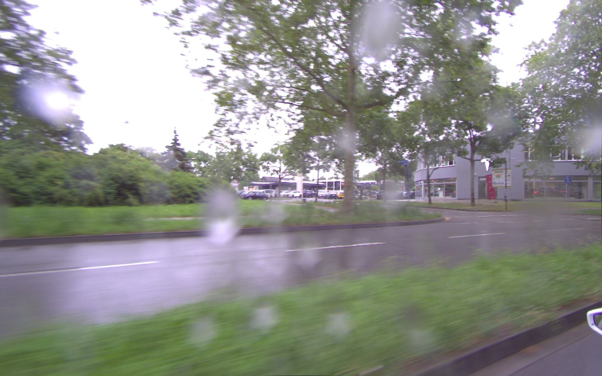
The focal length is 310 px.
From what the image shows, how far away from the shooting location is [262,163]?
63.6 meters

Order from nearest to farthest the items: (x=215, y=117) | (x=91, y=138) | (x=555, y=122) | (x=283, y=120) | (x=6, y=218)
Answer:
(x=6, y=218) → (x=215, y=117) → (x=283, y=120) → (x=555, y=122) → (x=91, y=138)

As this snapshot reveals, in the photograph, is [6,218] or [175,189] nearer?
[6,218]

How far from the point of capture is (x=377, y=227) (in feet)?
35.5

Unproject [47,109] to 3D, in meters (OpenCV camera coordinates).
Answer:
(-9.11, -2.78, 10.99)

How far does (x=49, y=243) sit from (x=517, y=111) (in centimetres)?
3051

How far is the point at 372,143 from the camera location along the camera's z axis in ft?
109

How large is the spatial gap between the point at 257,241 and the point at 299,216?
180 cm

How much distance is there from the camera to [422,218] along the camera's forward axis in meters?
14.1

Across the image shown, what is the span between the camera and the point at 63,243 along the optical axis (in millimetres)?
8090

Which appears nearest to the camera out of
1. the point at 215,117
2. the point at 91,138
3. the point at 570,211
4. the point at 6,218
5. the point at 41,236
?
the point at 41,236

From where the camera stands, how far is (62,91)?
11820 mm

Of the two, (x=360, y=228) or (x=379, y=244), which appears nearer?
(x=379, y=244)

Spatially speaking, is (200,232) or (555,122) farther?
(555,122)

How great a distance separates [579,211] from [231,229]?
25099 mm

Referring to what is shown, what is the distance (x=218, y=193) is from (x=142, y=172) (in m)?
9.43

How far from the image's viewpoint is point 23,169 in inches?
736

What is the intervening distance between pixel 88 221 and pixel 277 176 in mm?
54089

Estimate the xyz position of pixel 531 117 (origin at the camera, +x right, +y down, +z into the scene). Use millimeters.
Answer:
(22321, -6876, 30220)

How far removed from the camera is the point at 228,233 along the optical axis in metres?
10.1

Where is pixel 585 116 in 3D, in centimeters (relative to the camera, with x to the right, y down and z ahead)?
(2739, -689, 2991)

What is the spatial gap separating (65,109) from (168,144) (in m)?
35.2

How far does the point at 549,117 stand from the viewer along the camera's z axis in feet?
82.8
